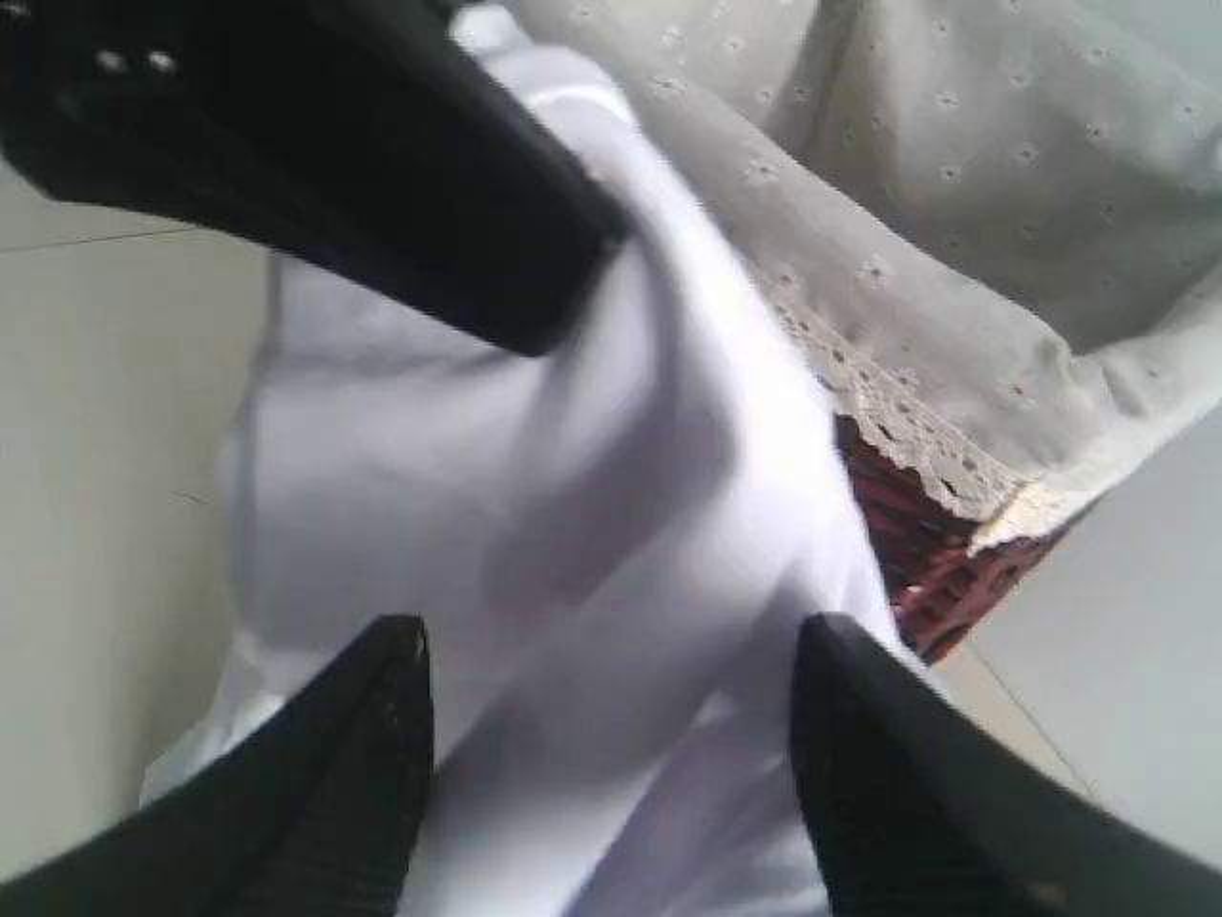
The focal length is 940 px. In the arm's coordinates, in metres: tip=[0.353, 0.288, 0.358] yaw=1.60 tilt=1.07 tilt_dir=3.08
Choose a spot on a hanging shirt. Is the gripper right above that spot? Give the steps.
Hanging shirt: pixel (575, 480)
Spot straight below the gripper: below the image
Error right in the image ~ -0.006 m
Error up in the image ~ 0.033 m
Image right, in the arm's axes = (cos(yaw), sin(yaw)) = (cos(1.60), sin(1.60)) = (-0.029, 1.000)
Image up, in the arm's axes = (-sin(yaw), cos(yaw)) = (-1.000, -0.029)
Move = error right * image right + error up * image up = -0.006 * (-0.029, 1.000) + 0.033 * (-1.000, -0.029) = (-0.033, -0.007) m
Target = tip + move = (0.353, 0.288) + (-0.033, -0.007) = (0.320, 0.281) m
Length of the move = sqrt((-0.033)**2 + (-0.007)**2) = 0.034 m
Lined up (within 0.02 m)? 0.034 >= 0.02, so no
